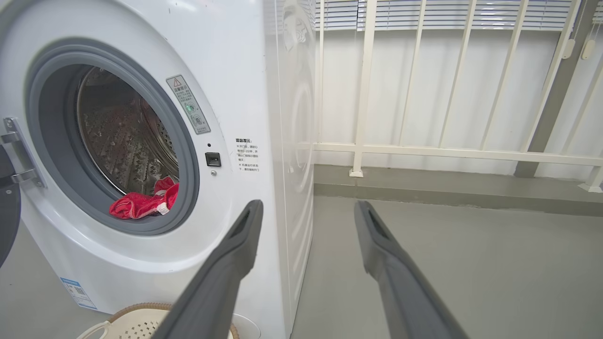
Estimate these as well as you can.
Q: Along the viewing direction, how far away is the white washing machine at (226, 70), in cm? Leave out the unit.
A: 27.8
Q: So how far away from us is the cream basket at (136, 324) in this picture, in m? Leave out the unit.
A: 0.505
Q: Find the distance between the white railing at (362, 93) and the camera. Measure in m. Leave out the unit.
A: 1.167
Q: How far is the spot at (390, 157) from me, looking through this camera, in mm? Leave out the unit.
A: 1392
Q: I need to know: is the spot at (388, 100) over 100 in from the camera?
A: No.
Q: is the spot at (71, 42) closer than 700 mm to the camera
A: Yes.
